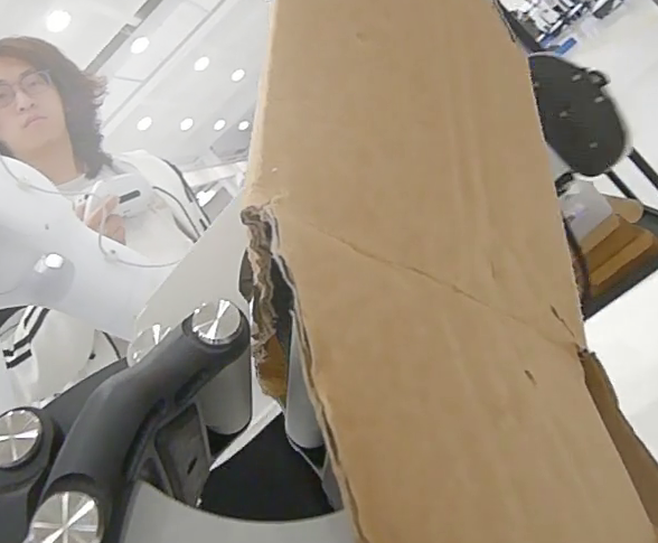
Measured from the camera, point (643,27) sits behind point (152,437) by 4.12 m.
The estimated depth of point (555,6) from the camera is 4.57 m.
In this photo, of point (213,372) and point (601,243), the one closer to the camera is point (213,372).
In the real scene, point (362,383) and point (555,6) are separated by 5.46 m, point to point.
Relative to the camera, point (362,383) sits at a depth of 0.07 m.
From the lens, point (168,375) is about 0.08 m away.
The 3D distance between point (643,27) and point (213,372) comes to 5.25 m.
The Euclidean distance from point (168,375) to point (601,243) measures 1.43 m.
